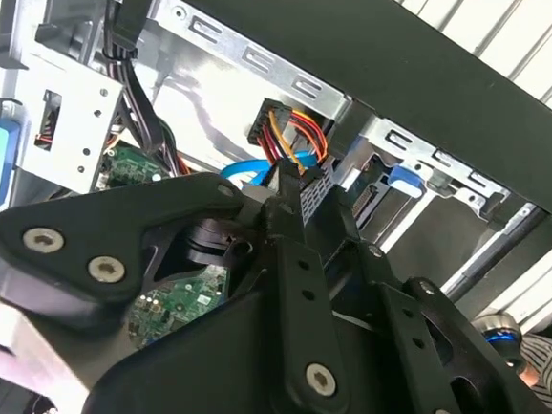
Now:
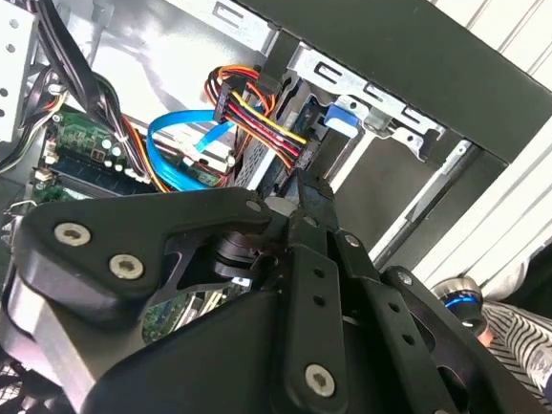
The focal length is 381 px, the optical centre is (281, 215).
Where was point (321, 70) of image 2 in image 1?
[392, 137]
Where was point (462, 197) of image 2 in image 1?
[523, 257]
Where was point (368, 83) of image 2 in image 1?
[436, 150]
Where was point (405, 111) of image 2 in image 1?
[471, 175]
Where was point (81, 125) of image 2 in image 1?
[133, 159]
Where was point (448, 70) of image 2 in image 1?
[519, 140]
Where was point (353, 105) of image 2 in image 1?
[418, 167]
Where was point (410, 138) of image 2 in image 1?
[472, 197]
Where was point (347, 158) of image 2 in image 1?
[406, 214]
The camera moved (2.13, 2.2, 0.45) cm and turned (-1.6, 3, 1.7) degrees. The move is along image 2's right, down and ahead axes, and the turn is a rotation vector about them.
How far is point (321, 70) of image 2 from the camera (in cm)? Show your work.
In image 1: (392, 137)
Lens distortion: small
With the camera's turn undone = (392, 137) rotated by (1.6, -3, -1.7) degrees = (369, 124)
Parallax in y = 124 - 70 = 54 px
Pixels from centre = 124 - 215 = -91 px
Depth = (focal length * move down - pixels from centre * move ahead) / parallax = (381 * 2.2 - (-91) * 0.45) / 54 = (838.2 - (-40.95)) / 54 = 879.15 / 54 = 16.3 cm
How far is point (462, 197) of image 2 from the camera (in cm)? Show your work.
In image 1: (523, 257)
Lens distortion: small
With the camera's turn undone = (523, 257) rotated by (1.6, -3, -1.7) degrees = (496, 238)
Parallax in y = 238 - 197 = 41 px
Pixels from centre = 238 - 215 = 23 px
Depth = (focal length * move down - pixels from centre * move ahead) / parallax = (381 * 2.2 - 23 * 0.45) / 41 = (838.2 - 10.35) / 41 = 827.85 / 41 = 20.2 cm
